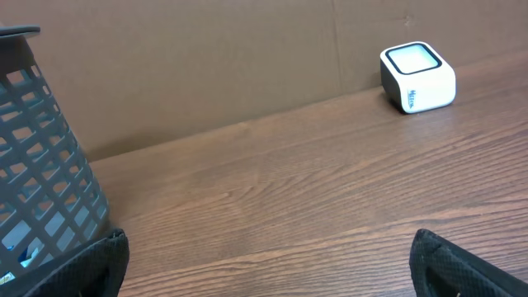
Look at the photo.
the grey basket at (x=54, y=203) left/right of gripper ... left
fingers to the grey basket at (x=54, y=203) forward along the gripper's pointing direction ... 17.0 centimetres
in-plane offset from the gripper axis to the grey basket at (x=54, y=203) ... 23.8 centimetres left, then 11.4 centimetres down
